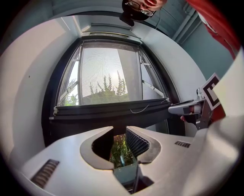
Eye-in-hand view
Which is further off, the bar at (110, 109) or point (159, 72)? point (159, 72)
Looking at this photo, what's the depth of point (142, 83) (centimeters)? Approximately 64.1 cm.
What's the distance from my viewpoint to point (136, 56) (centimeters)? It's roughly 65.5 cm from the lens.
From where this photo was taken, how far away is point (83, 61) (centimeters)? I'd say 48.3 cm.
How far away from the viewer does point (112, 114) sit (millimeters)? I'd say 220 mm.
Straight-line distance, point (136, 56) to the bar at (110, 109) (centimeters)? I get 76.0 cm.
